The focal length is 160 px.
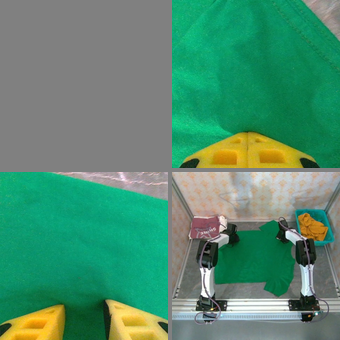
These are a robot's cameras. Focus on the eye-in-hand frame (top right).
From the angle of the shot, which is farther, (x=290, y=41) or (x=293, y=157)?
(x=290, y=41)

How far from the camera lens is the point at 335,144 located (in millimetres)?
88

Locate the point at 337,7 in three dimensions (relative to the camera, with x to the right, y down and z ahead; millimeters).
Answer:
(44, -41, 88)

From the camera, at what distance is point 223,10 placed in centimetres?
9.3

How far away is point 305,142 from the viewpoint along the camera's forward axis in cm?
9.1

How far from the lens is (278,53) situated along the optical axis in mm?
91

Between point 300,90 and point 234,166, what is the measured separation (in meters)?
0.051

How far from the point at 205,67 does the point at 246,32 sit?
0.102ft

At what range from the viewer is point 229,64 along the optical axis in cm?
9.3

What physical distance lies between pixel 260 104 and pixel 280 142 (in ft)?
0.077

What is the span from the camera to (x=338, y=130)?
88 millimetres

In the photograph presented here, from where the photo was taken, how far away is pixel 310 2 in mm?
90

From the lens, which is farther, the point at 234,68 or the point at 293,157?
the point at 234,68

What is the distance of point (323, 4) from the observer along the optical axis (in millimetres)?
89

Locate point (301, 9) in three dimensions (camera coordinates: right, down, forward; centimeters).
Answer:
(2.5, -4.0, 8.9)

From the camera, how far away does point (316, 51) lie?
8.8 cm

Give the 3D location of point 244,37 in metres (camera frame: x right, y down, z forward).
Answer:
(-0.007, -0.026, 0.091)

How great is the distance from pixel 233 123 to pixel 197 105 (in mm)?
24

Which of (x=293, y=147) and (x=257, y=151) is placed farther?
(x=293, y=147)

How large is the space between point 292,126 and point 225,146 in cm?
3.8

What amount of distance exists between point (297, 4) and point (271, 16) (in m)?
0.016
